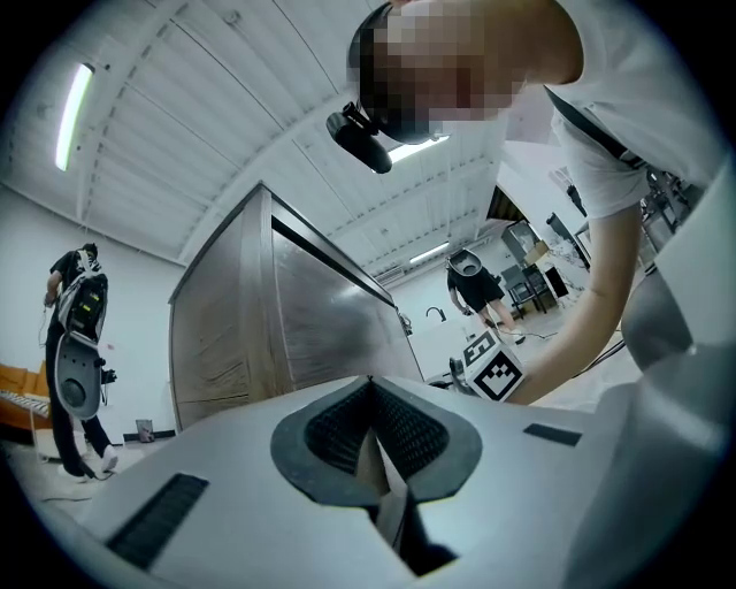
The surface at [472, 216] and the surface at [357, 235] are 327.3 centimeters apart.
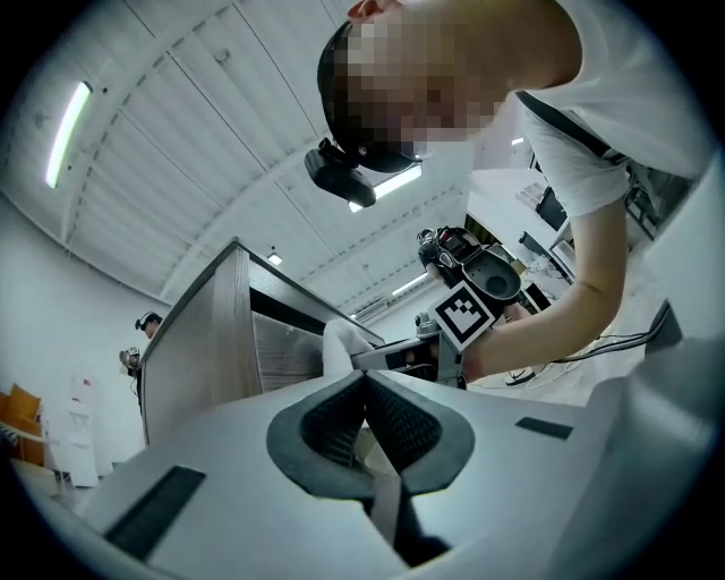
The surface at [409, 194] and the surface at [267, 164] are 238.2 centimeters apart.
